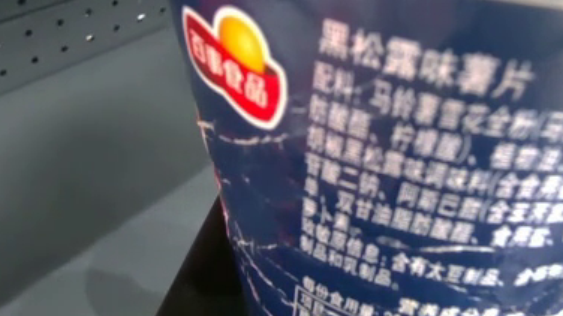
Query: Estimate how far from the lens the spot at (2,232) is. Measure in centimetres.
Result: Close to 29.1 cm.
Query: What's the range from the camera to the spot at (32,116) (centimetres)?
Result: I'd estimate 35.4 cm.
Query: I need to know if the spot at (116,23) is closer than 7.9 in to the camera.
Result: no
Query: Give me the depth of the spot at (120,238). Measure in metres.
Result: Around 0.295 m.
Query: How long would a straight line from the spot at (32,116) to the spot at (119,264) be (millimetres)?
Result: approx 140 mm
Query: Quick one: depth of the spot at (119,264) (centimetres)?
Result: Somewhere near 28.6 cm.
